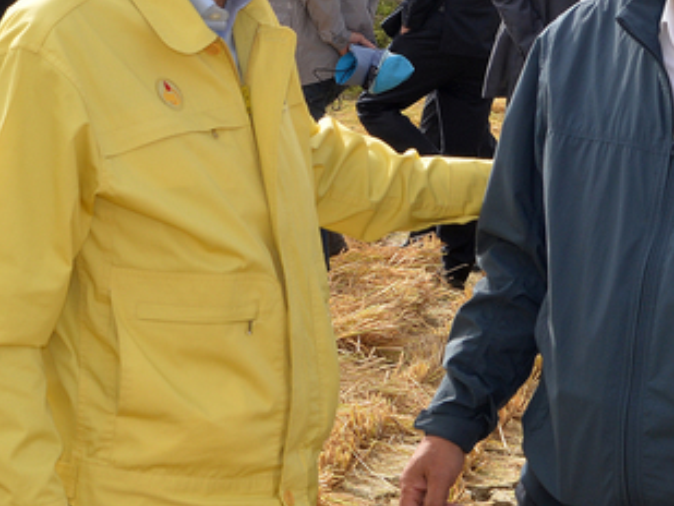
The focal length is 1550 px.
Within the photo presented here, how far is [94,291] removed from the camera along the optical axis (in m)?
2.26

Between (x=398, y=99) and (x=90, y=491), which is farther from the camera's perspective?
(x=398, y=99)

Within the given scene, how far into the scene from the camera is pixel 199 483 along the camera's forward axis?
2297 millimetres

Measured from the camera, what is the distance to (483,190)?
2.90 m

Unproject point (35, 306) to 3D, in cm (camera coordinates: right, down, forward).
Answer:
(-41, 7, 217)

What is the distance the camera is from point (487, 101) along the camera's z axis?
740 cm

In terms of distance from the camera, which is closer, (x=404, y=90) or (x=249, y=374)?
(x=249, y=374)

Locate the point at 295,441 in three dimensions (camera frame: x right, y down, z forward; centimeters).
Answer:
(-6, 28, 237)

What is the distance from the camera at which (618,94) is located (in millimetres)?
2308

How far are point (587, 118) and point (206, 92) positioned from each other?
0.57 metres

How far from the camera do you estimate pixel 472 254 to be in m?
7.20

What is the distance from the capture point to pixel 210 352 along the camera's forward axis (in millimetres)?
2267

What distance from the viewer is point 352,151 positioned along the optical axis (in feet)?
9.30

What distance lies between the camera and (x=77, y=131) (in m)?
2.16

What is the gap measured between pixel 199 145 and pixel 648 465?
0.79 m

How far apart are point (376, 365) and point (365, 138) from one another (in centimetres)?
311

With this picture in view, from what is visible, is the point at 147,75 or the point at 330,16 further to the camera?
the point at 330,16

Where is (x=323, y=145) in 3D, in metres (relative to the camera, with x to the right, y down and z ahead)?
(-0.02, -0.19, 2.80)

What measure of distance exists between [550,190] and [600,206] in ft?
0.39

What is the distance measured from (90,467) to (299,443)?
32 cm

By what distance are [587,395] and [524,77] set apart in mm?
575
